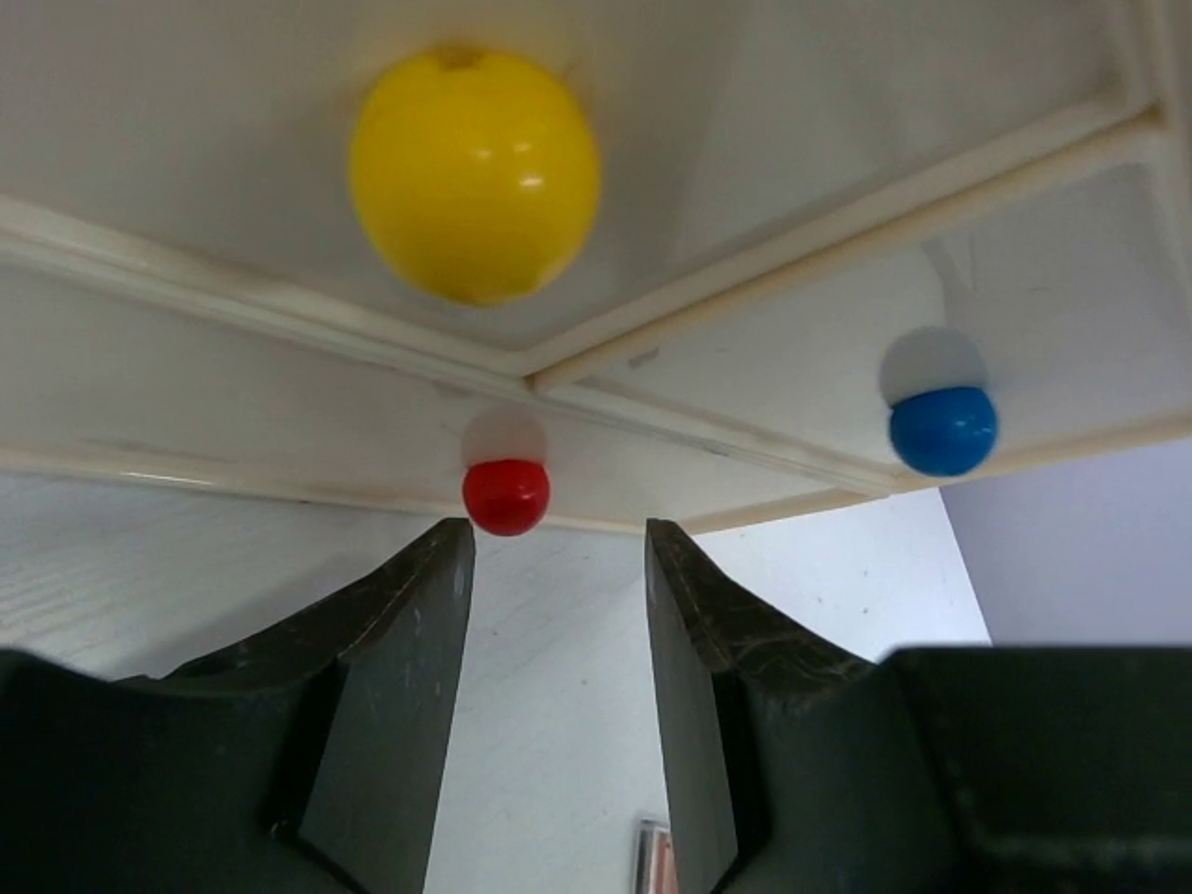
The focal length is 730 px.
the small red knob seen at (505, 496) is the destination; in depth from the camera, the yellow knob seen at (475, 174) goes farther
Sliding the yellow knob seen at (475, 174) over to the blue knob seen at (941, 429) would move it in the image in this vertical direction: down.
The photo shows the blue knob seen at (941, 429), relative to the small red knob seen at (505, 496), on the right.
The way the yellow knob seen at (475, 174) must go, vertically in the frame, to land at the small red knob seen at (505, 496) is down.
